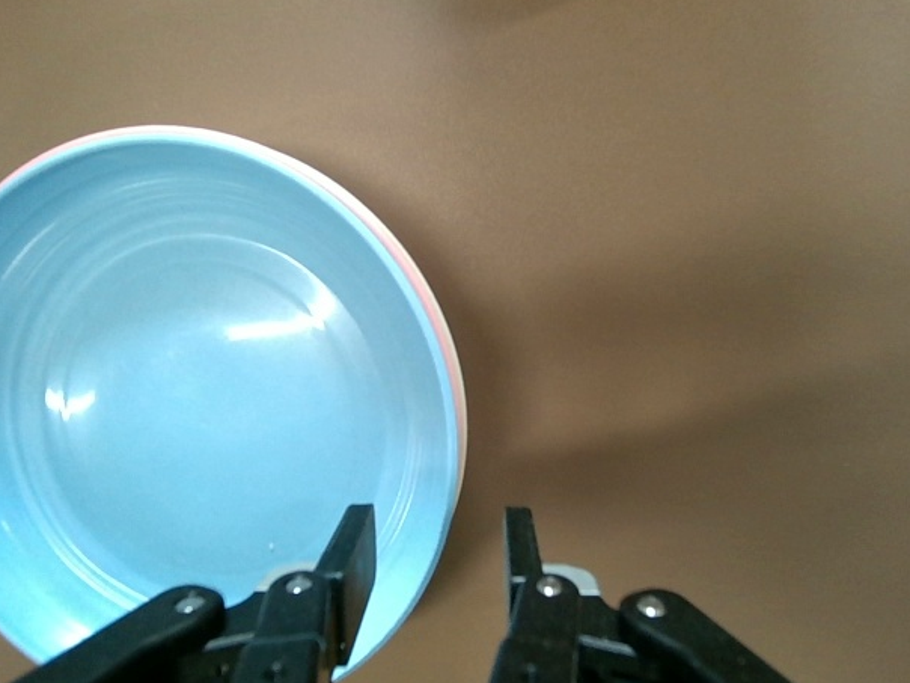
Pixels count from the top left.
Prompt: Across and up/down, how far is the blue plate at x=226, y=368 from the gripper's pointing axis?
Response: 86 millimetres to the left, 38 millimetres up.

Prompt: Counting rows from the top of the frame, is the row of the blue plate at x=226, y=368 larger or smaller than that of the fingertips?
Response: Smaller.

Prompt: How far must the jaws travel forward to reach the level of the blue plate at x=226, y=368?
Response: 65 millimetres.

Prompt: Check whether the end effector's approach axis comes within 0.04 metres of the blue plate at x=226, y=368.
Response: No.

